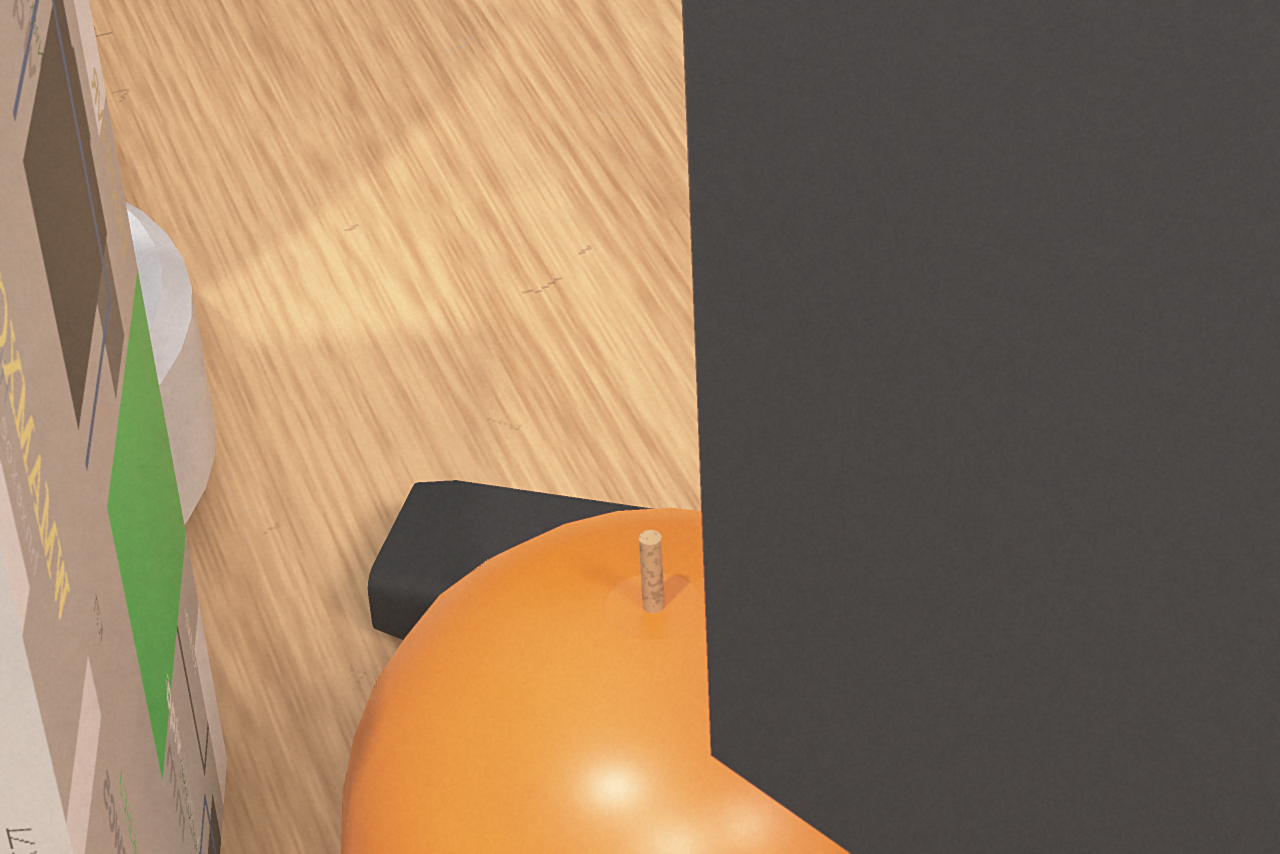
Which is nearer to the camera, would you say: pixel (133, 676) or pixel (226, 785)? Pixel (133, 676)
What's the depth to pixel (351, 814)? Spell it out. Three hundred forty-five millimetres
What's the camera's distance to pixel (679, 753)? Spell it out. Three hundred twenty-two millimetres
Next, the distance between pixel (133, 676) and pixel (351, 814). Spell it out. Thirty millimetres
